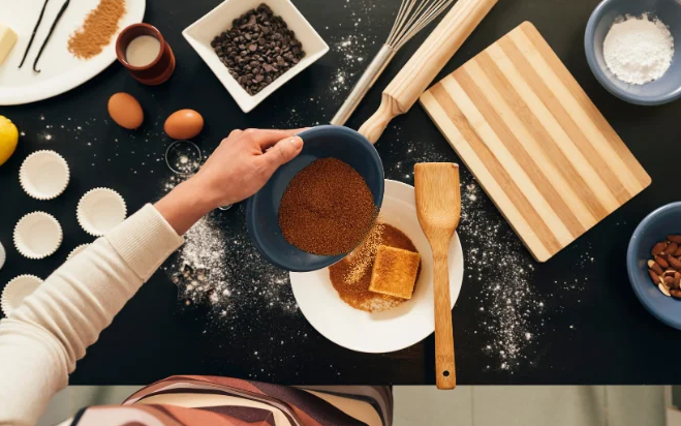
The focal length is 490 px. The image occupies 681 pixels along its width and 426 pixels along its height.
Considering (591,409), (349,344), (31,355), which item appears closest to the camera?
(31,355)

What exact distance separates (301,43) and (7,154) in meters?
0.65

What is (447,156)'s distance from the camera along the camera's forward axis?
104 centimetres

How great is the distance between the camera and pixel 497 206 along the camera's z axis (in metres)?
1.01

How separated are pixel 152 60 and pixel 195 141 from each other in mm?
182

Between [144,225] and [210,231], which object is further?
[210,231]

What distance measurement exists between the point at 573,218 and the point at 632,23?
43 cm

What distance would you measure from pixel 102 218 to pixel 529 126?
912 mm

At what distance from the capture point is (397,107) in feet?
3.28

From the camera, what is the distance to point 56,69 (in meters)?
1.05

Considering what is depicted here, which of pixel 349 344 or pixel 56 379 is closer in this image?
pixel 56 379

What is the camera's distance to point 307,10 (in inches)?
41.7

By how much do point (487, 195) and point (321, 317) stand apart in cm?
43

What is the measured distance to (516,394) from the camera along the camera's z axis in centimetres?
164

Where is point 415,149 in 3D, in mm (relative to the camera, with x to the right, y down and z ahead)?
(160, -135, 1038)

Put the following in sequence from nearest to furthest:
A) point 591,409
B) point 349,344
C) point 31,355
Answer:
point 31,355
point 349,344
point 591,409

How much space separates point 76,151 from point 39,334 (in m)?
0.46

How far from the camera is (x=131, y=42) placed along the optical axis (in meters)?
1.02

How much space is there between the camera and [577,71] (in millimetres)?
1050

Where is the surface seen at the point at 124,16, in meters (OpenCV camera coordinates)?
(-0.47, -0.42, 1.05)

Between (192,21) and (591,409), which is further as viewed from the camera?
(591,409)

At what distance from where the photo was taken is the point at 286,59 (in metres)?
1.00

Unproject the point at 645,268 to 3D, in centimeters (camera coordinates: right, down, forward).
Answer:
(62, 11, 99)
